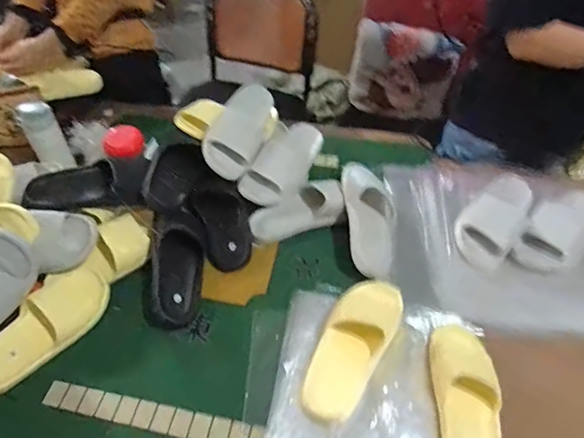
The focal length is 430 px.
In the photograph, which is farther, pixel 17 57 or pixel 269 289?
pixel 17 57

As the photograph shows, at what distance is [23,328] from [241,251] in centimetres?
39.6

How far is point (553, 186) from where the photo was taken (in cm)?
91.6

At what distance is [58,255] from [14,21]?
2.244 feet

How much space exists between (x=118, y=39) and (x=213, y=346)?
83.8 cm

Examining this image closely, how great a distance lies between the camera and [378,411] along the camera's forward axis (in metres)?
0.643

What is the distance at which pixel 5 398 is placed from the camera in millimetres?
652

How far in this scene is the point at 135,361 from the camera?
0.711 metres

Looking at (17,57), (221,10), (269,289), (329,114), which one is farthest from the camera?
(329,114)

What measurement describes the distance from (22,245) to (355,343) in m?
0.545

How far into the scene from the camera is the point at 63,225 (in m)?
0.759

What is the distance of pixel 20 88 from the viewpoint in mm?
855

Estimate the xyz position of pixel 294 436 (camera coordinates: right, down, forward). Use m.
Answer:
(0.004, 0.317, 0.626)

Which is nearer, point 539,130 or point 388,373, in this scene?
point 388,373

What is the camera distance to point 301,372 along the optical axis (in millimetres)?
681

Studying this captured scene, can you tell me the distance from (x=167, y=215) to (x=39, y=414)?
0.382 m

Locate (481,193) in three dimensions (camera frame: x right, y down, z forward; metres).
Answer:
(0.391, -0.053, 0.901)

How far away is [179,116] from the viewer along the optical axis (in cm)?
94.2

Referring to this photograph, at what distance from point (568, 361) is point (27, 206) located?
3.334 ft

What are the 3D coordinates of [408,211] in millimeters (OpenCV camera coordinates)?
(243, -15, 907)

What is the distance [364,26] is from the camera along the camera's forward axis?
1.443 metres

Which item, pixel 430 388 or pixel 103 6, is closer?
pixel 430 388

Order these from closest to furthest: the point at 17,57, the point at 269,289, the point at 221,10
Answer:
the point at 269,289
the point at 17,57
the point at 221,10
